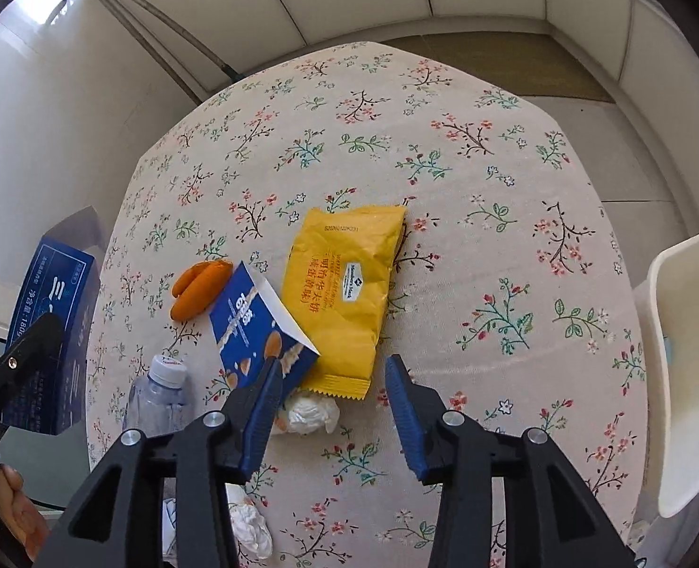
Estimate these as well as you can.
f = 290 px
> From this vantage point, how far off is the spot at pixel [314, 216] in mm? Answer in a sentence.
The spot at pixel [314, 216] sits about 205 millimetres away.
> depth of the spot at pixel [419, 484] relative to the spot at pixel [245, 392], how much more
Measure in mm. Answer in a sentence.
It's 56 millimetres farther away.
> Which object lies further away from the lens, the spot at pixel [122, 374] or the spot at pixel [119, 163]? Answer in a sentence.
I think the spot at pixel [119, 163].
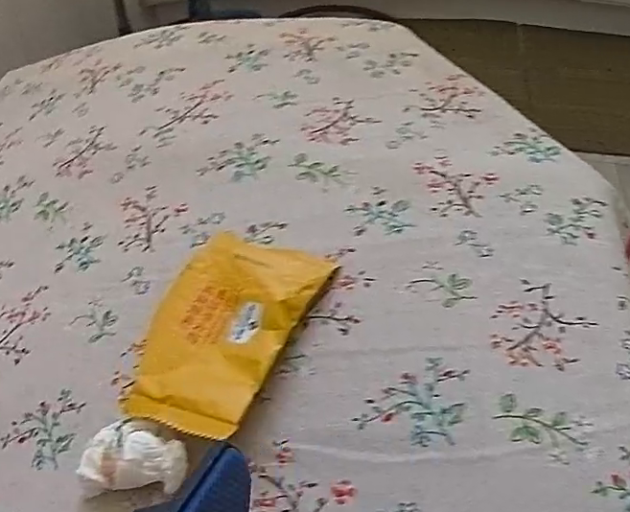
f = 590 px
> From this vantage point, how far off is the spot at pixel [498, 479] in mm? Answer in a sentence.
The spot at pixel [498, 479] sits about 236 millimetres away.
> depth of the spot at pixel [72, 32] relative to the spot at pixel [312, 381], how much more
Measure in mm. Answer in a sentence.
It's 620 millimetres farther away.
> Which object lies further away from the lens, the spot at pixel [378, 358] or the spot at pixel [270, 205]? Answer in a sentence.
I think the spot at pixel [270, 205].
